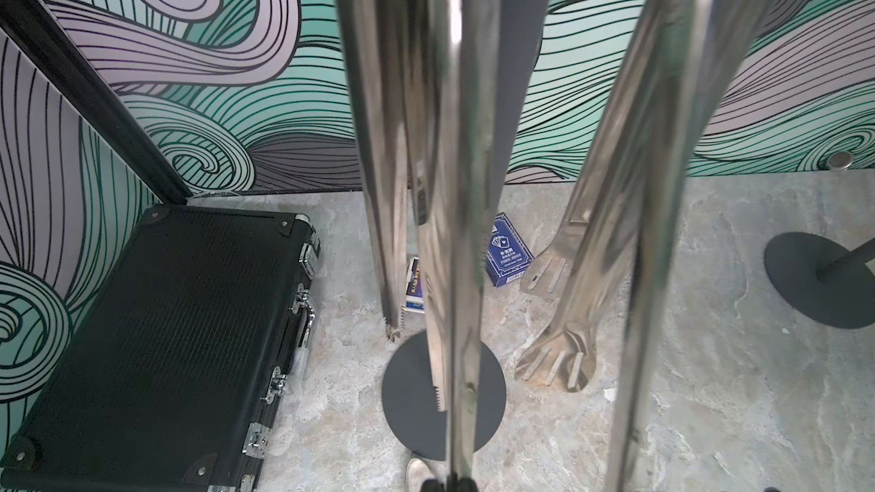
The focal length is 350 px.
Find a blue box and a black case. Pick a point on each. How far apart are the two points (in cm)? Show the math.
Blue box: pixel (508, 255), depth ≈ 47.1 cm
Black case: pixel (152, 415), depth ≈ 33.6 cm
Difference in the image plane ≈ 40.0 cm
Depth difference = 47.1 − 33.6 = 13.5 cm
Total distance = √(difference in the image plane² + depth difference²) = √(40.0² + 13.5²) = 42.2 cm
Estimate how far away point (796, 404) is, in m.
0.398
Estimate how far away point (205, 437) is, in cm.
32.6
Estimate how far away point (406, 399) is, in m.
0.399
